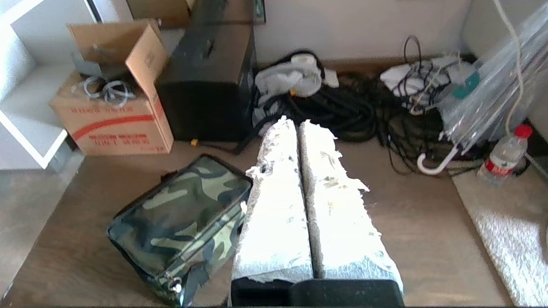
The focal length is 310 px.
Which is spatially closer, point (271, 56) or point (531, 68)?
point (531, 68)

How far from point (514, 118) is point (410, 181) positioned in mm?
291

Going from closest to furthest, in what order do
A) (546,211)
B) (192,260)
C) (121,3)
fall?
(192,260)
(546,211)
(121,3)

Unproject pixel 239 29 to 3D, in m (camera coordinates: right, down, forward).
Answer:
(-0.121, -0.429, 1.068)

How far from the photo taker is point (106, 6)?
1096 mm

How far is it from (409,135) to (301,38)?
1.753ft

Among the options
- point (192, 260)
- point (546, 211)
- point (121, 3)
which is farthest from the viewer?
point (121, 3)

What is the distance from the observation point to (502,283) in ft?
2.30

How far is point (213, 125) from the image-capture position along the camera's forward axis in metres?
0.98

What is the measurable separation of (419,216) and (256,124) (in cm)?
56.0

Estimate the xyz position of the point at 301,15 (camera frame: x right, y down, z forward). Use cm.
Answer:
(9.5, -49.9, 111.5)

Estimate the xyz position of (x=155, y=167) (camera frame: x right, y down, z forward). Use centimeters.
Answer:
(-37.6, 4.4, 98.1)

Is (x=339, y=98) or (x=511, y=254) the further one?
(x=339, y=98)

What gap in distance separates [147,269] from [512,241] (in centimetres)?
83.2

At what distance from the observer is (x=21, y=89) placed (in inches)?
44.94

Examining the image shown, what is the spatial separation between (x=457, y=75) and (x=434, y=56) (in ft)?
0.58

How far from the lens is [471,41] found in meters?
1.10

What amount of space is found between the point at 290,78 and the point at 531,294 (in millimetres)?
827

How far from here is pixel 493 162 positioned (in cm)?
80.8

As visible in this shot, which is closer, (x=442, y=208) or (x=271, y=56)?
(x=442, y=208)

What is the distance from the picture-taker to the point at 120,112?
87.5cm

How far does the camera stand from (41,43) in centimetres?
120.3

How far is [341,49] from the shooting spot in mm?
1217
